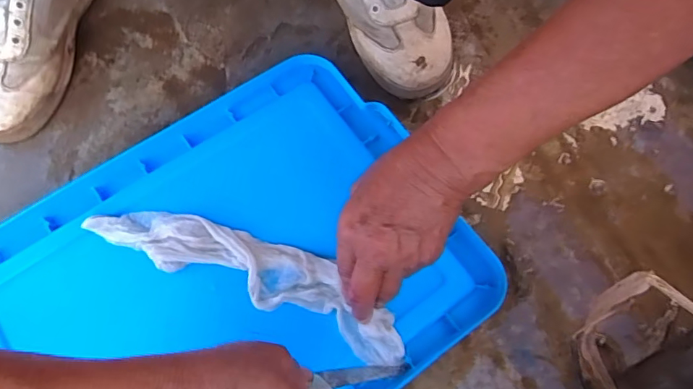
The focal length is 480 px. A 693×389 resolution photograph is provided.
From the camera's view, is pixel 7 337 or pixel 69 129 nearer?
pixel 7 337

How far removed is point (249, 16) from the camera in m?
0.51

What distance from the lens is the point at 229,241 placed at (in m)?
0.39

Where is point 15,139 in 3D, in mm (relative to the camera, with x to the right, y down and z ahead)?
(-312, -51, 449)

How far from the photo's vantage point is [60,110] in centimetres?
47.0

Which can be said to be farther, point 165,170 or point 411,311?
point 165,170

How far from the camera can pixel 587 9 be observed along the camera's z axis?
248mm

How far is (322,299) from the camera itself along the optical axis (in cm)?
39.1

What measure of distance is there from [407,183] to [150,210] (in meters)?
0.24

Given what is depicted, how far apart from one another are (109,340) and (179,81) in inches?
10.09

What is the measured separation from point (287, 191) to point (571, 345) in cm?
27.9

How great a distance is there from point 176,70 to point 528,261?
1.279 ft

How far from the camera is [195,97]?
482 mm

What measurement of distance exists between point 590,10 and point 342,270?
0.22m

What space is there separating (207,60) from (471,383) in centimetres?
39.7

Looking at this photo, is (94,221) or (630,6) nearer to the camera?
(630,6)

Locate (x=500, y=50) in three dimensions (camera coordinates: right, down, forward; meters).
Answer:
(0.161, -0.150, 0.498)

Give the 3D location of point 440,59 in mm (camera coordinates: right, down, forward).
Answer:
(91, -130, 461)

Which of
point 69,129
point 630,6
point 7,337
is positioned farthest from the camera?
point 69,129

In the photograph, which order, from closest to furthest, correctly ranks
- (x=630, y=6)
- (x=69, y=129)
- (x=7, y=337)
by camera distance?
(x=630, y=6) → (x=7, y=337) → (x=69, y=129)

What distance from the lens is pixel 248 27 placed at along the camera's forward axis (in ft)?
1.66

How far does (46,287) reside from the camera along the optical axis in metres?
0.40

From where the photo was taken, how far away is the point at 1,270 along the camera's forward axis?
403mm
